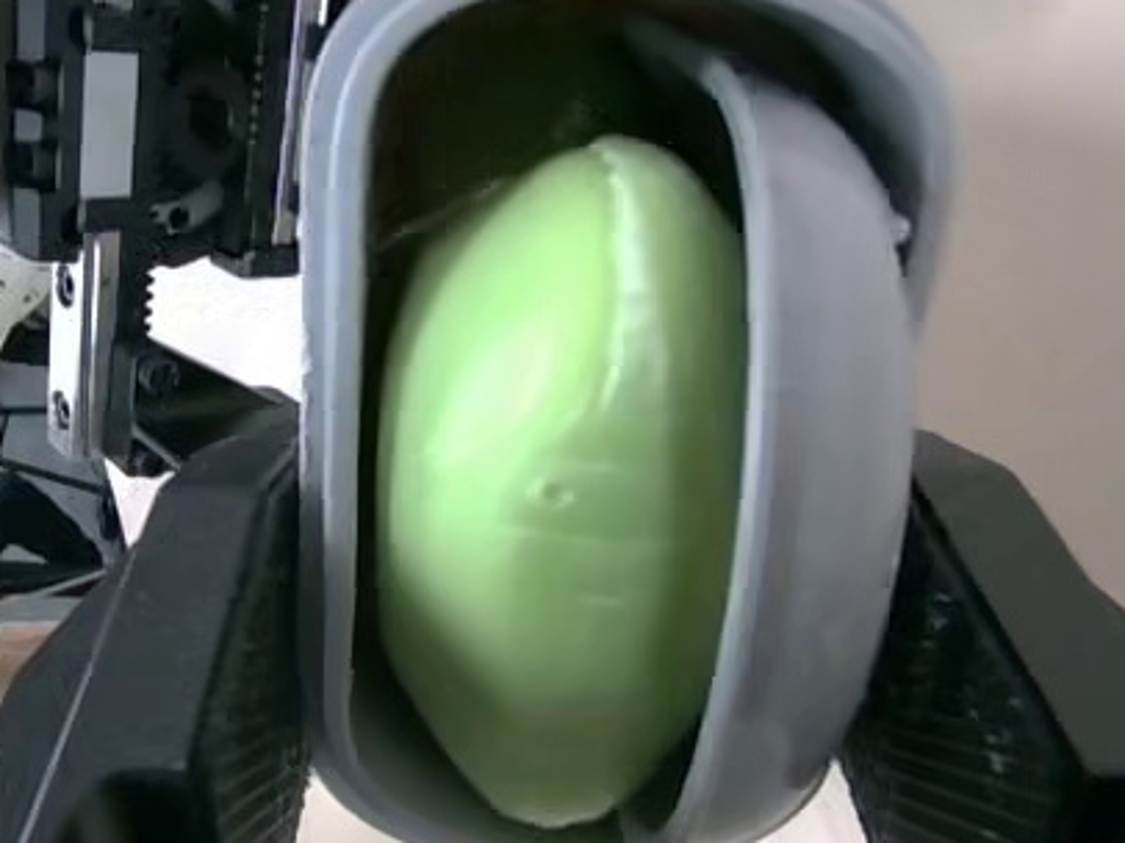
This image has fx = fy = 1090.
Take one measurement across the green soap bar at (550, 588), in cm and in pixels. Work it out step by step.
Actual span ≈ 4.4 cm
Edge pixels: (538, 827), (575, 149)
Span in pixels = √((575 − 538)² + (827 − 149)²) = 679 px
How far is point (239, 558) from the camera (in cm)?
6.6
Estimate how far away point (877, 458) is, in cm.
6.1
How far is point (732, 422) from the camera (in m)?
0.061
